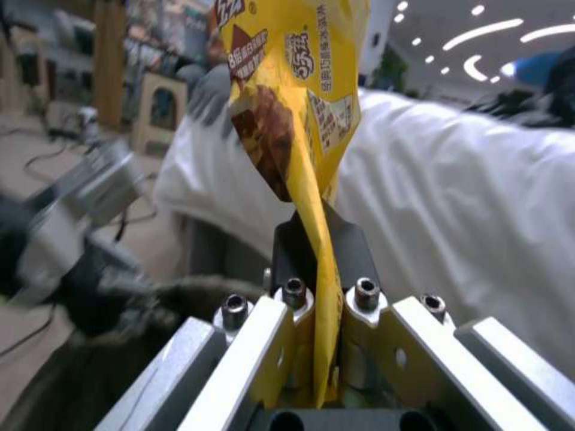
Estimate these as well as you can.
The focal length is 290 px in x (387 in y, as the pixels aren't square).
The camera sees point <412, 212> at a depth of 0.47 m.
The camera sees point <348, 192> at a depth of 0.54 m.
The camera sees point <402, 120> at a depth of 0.48 m.
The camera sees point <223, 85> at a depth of 0.80 m.
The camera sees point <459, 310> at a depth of 0.45 m.
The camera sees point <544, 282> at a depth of 0.37 m.
